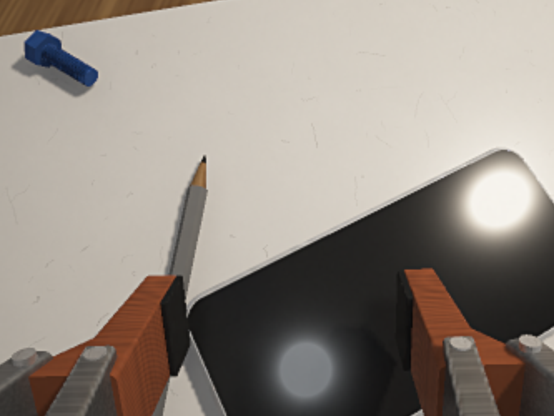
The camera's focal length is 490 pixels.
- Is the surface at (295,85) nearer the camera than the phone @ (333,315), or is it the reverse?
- The phone @ (333,315) is closest.
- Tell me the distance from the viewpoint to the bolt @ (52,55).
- It's roughly 202 mm from the lens.
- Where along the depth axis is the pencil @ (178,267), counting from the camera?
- The camera is 175 mm from the pencil @ (178,267).
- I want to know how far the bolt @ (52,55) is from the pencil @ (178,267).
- roughly 101 mm
